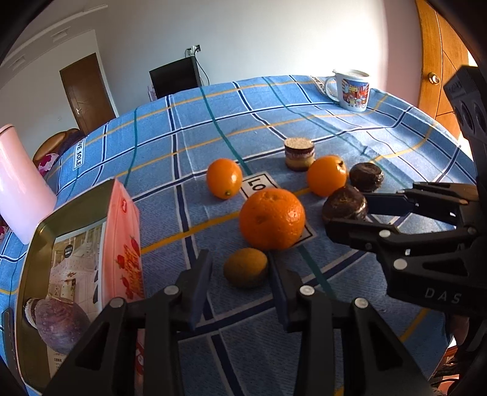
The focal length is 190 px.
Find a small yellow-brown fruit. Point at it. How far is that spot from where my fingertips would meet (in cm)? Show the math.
Where the fingertips would meet: at (237, 257), depth ~ 13.1 cm
Small yellow-brown fruit: at (246, 267), depth ~ 10.2 cm
Ahead = object depth - fingertip depth = 10.2 - 13.1 = -2.9 cm
Right of the fingertips ~ 0.5 cm
Down from the fingertips ~ -0.1 cm
Total distance = sqrt(ahead**2 + right**2 + down**2) = sqrt((-2.9)**2 + 0.5**2 + (-0.1)**2) = 2.9 cm
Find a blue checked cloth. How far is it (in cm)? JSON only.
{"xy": [213, 128], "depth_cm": 30.0}
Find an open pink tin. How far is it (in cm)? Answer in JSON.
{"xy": [122, 250], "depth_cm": 11.2}
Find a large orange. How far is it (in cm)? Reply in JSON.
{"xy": [271, 218], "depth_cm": 11.3}
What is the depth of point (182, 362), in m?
0.081
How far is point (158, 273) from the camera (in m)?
0.128
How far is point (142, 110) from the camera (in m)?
0.323
